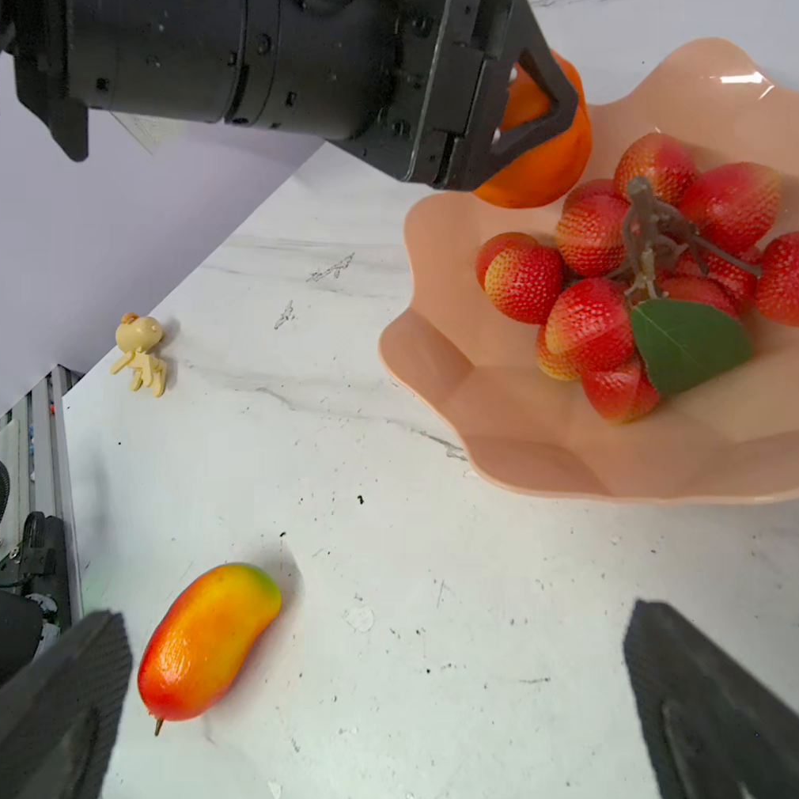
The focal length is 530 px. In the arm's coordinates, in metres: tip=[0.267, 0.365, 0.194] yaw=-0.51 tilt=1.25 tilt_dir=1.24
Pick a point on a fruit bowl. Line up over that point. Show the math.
Fruit bowl: at (778, 428)
Where the gripper would land: (579, 746)
Offset right in the image ≈ 0.106 m
Offset up in the image ≈ 0.083 m
Image right, in the arm's axes = (cos(yaw), sin(yaw)) = (cos(-0.51), sin(-0.51)) = (0.873, -0.488)
Image up, in the arm's axes = (-sin(yaw), cos(yaw)) = (0.488, 0.873)
Move = offset right × image right + offset up × image up = 0.106 × (0.873, -0.488) + 0.083 × (0.488, 0.873) = (0.133, 0.021) m
New position = tip + move = (0.267, 0.365) + (0.133, 0.021) = (0.400, 0.386) m
Distance to move = √(0.133² + 0.021²) = 0.135 m
Already lined up (within 0.02 m)? 0.135 ≥ 0.02, so no
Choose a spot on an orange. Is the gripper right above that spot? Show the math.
Orange: at (547, 171)
Where the gripper would land: (579, 746)
Offset right in the image ≈ 0.058 m, ignoring height (the point only appears left of the landing spot because of the viewpoint)
Offset up in the image ≈ 0.201 m
Image right, in the arm's axes = (cos(yaw), sin(yaw)) = (cos(-0.51), sin(-0.51)) = (0.873, -0.488)
Image up, in the arm's axes = (-sin(yaw), cos(yaw)) = (0.488, 0.873)
Move = offset right × image right + offset up × image up = 0.058 × (0.873, -0.488) + 0.201 × (0.488, 0.873) = (0.149, 0.147) m
New position = tip + move = (0.267, 0.365) + (0.149, 0.147) = (0.416, 0.512) m
Distance to move = √(0.149² + 0.147²) = 0.209 m
Lined up (within 0.02 m)? 0.209 ≥ 0.02, so no
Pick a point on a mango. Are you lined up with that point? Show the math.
Mango: at (219, 615)
Where the gripper would land: (579, 746)
Offset right in the image ≈ -0.162 m
Offset up in the image ≈ 0.057 m
Image right, in the arm's axes = (cos(yaw), sin(yaw)) = (cos(-0.51), sin(-0.51)) = (0.873, -0.488)
Image up, in the arm's axes = (-sin(yaw), cos(yaw)) = (0.488, 0.873)
Move = offset right × image right + offset up × image up = -0.162 × (0.873, -0.488) + 0.057 × (0.488, 0.873) = (-0.114, 0.129) m
New position = tip + move = (0.267, 0.365) + (-0.114, 0.129) = (0.153, 0.494) m
Distance to move = √((-0.114)² + 0.129²) = 0.172 m
Lined up (within 0.02 m)? 0.172 ≥ 0.02, so no
